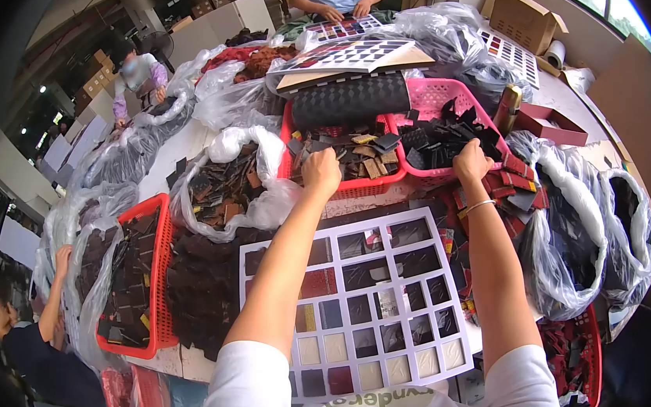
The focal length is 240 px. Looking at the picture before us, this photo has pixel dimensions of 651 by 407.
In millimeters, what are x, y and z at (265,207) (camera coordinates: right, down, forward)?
(-127, 8, 497)

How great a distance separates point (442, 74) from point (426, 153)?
1.390 ft

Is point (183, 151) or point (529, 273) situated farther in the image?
point (183, 151)

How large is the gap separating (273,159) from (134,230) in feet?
1.546

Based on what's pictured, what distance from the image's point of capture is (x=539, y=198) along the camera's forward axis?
0.370 m

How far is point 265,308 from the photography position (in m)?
0.239

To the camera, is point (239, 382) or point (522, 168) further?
point (522, 168)

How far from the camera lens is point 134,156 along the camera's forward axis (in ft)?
2.689

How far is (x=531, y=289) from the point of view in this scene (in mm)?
361

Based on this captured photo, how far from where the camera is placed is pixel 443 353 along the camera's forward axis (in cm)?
32.5

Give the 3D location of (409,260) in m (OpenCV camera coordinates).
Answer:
(0.164, 0.109, 0.437)

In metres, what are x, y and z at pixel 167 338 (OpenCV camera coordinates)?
(-0.381, 0.322, 0.415)

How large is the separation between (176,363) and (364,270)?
0.568m

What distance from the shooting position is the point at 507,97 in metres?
0.487

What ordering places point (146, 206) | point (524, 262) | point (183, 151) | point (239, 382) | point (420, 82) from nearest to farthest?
point (239, 382) → point (524, 262) → point (146, 206) → point (420, 82) → point (183, 151)

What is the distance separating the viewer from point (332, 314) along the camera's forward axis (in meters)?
0.407

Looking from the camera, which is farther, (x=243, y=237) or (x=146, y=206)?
(x=146, y=206)

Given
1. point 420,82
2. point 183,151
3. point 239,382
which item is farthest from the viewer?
point 183,151

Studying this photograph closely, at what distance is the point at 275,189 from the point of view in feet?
1.594

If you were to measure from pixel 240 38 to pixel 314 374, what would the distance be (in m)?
1.775

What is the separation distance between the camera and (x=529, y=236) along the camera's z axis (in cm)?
38.6

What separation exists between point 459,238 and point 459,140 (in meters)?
0.228

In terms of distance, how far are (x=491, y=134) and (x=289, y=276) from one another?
59.0 centimetres
